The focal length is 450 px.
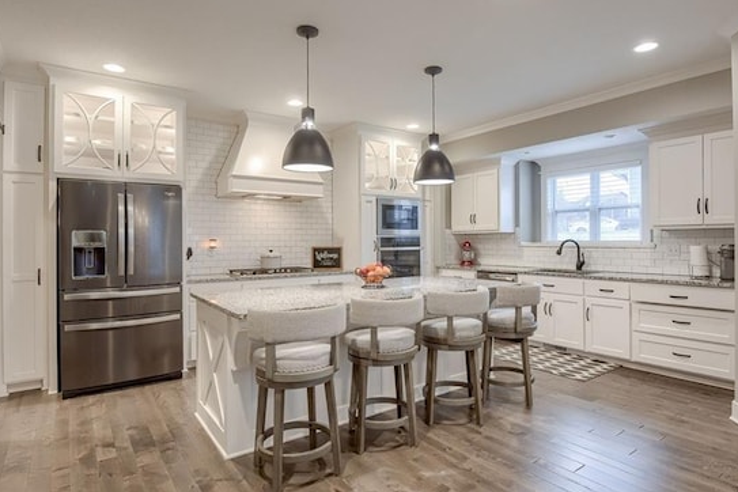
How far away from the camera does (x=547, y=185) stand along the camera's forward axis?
6.08 metres

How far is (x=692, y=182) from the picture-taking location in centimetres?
406

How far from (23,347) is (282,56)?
328cm

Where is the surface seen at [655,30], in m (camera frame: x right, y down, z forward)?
(1.99, -1.50, 3.05)

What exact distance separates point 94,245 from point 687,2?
471cm

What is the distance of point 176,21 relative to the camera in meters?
2.97

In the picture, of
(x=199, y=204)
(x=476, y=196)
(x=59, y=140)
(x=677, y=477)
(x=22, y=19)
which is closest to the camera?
(x=677, y=477)

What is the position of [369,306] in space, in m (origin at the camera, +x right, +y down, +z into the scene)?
(0.00, 0.34, 2.58)

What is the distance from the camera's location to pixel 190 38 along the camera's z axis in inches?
127

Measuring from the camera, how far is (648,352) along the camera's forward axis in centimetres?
418

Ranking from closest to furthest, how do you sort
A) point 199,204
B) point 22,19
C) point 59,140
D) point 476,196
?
1. point 22,19
2. point 59,140
3. point 199,204
4. point 476,196

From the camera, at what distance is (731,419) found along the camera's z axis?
10.1ft

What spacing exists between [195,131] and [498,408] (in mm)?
4293

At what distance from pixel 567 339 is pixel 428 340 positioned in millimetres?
2537

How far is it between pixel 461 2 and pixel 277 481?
2877 mm

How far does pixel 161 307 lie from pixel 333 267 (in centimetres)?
218

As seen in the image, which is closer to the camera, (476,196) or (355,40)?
(355,40)

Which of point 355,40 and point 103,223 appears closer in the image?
point 355,40

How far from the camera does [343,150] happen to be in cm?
582

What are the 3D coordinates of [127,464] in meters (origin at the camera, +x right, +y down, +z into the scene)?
(-1.39, 1.25, 2.66)

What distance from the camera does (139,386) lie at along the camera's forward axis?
410 centimetres

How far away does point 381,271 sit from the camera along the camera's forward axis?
3.43m

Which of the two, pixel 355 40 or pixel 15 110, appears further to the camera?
pixel 15 110
